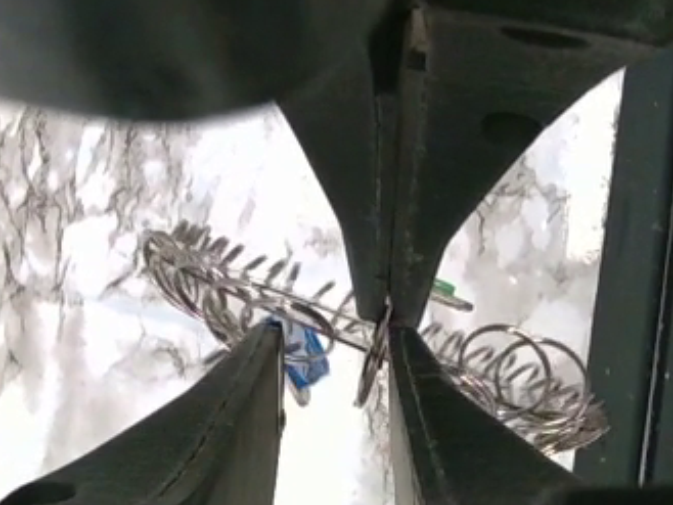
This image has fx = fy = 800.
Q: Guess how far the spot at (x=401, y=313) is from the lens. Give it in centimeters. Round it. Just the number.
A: 16
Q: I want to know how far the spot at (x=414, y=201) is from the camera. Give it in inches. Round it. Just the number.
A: 5
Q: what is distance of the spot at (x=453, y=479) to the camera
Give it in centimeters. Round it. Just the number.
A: 8
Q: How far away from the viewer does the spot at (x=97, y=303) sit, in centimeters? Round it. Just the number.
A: 41
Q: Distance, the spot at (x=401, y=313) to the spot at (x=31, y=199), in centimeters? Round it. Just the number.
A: 31
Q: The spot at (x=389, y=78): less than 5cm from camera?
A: No.
